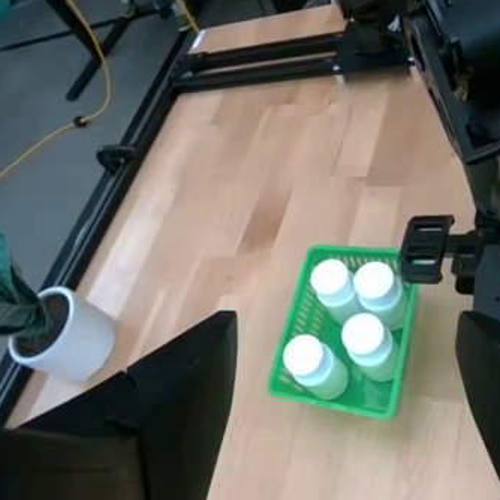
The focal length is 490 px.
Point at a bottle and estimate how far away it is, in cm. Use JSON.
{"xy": [318, 370], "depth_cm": 40.7}
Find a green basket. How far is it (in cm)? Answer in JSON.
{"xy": [307, 310], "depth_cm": 47.6}
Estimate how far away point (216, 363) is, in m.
0.088
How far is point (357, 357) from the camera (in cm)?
39.8
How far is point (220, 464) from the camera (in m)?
0.462
